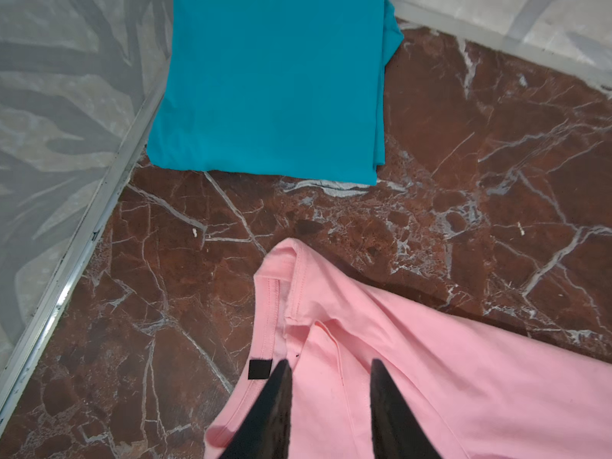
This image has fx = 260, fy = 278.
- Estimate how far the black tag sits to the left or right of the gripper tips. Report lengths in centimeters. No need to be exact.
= left 6
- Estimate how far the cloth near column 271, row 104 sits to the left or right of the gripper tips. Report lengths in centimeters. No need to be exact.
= left 5
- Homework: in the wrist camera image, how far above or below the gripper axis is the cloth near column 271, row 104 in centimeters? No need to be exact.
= up 8
